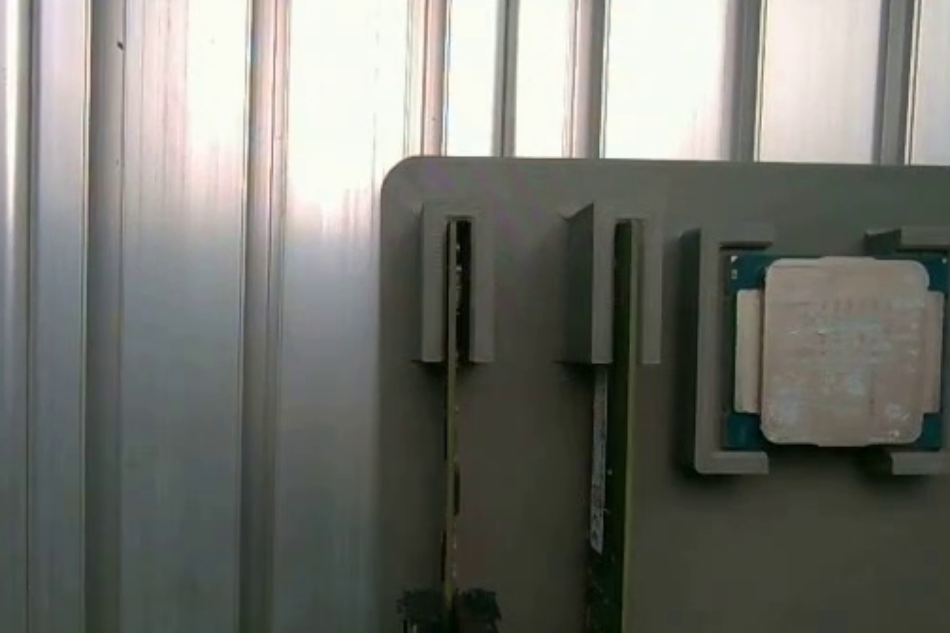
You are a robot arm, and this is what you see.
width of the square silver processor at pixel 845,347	1.9 inches.
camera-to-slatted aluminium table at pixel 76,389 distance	7.3 inches.
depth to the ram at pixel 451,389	6.5 inches.
